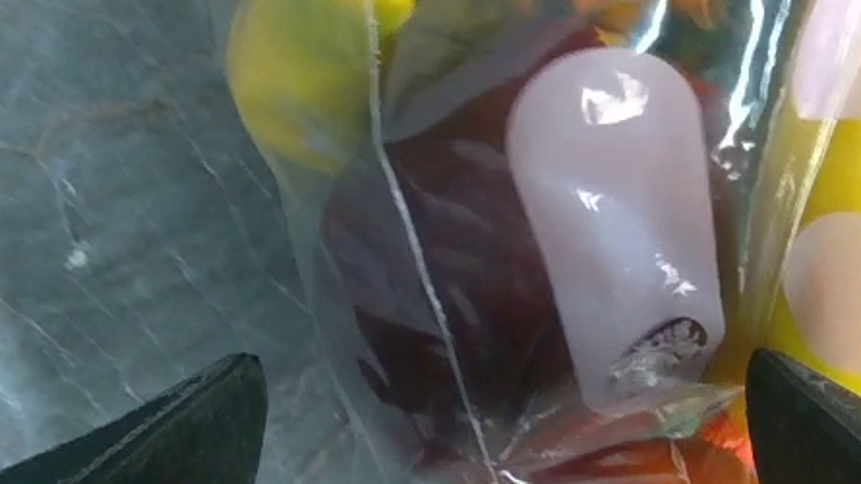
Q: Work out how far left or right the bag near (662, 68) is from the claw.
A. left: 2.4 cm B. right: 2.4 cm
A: B
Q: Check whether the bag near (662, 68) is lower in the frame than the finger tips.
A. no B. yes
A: A
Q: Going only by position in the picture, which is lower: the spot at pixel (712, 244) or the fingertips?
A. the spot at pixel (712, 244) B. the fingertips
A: B
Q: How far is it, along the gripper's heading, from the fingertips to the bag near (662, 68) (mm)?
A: 20 mm
